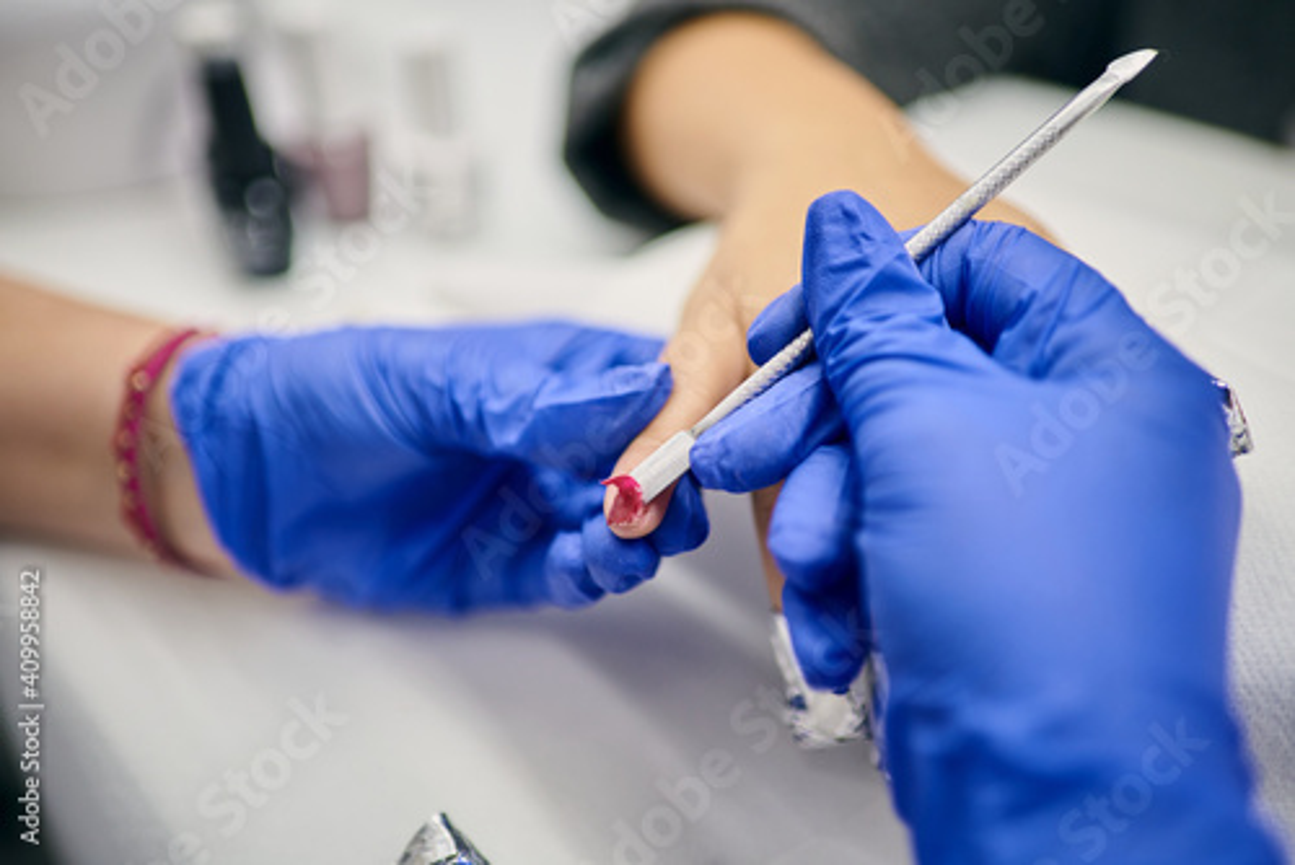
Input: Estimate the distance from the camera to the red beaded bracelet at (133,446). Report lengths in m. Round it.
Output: About 0.37 m.
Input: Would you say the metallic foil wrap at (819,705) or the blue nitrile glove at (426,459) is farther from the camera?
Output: The blue nitrile glove.
